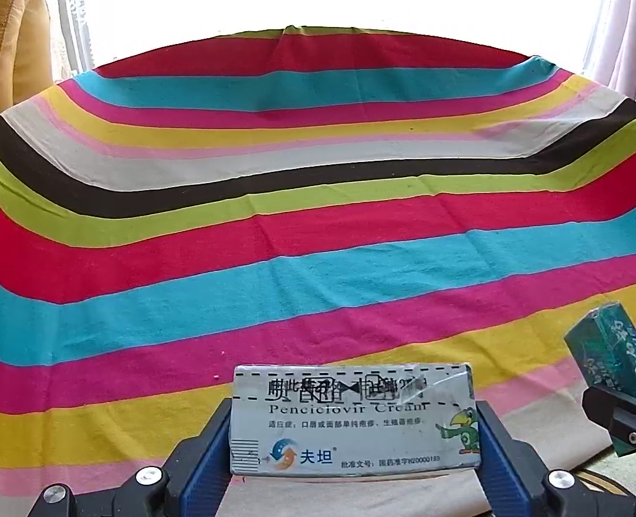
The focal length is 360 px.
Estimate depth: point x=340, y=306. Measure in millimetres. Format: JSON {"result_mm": 265}
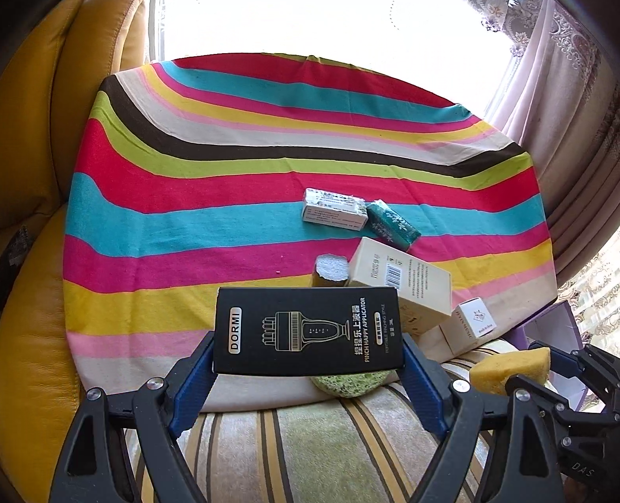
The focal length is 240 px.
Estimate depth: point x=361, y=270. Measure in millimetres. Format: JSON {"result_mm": 189}
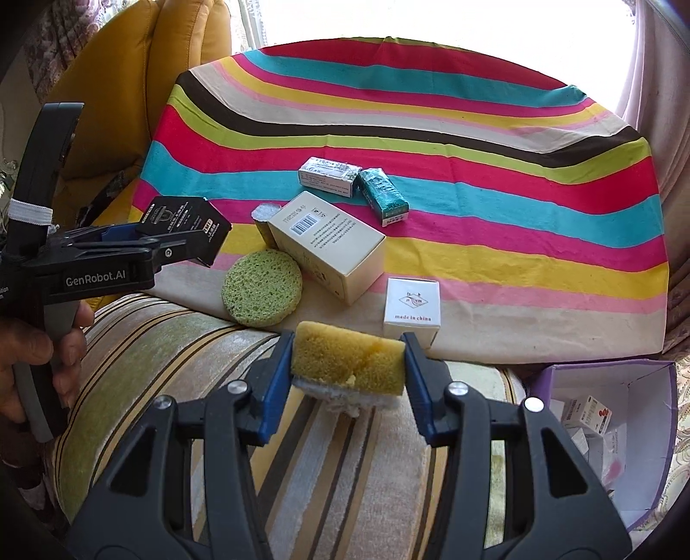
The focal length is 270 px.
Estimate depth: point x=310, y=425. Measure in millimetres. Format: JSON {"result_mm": 116}
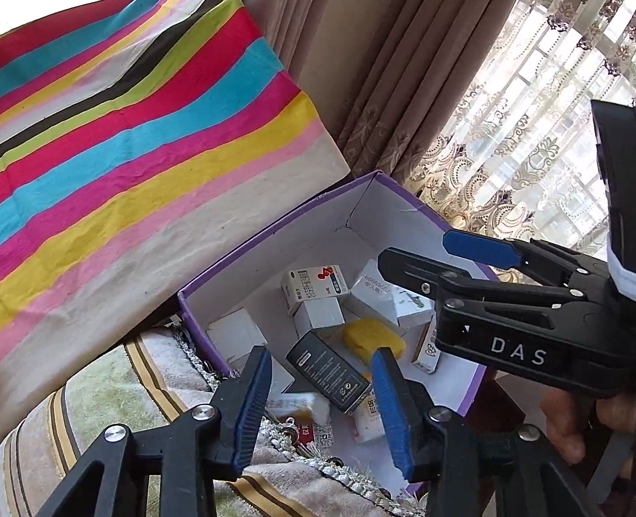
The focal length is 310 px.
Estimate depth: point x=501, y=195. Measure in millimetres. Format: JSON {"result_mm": 891}
